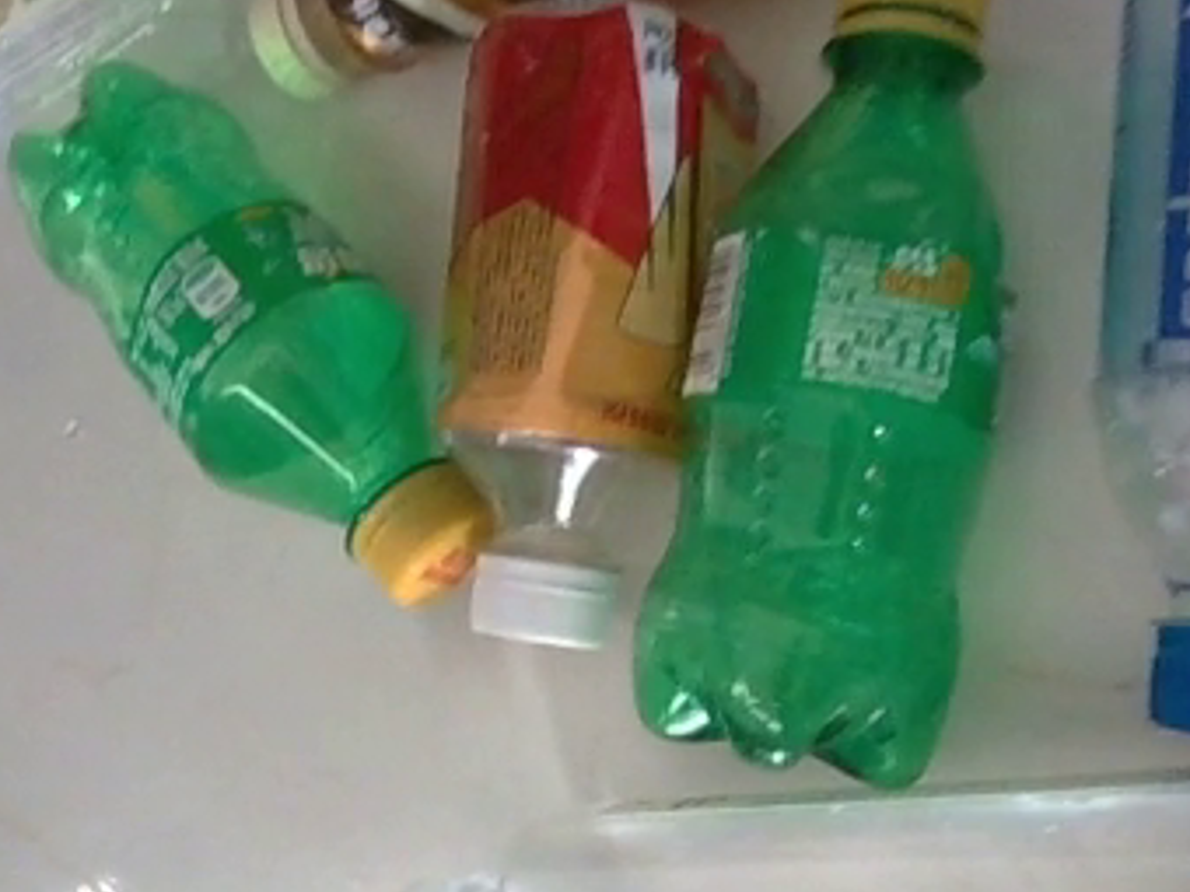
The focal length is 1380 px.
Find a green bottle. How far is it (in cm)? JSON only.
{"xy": [803, 624], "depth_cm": 24.8}
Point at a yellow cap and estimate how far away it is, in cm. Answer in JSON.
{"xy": [421, 536], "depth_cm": 29.5}
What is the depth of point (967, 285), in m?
0.248
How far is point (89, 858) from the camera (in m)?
0.377
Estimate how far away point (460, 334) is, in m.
0.286
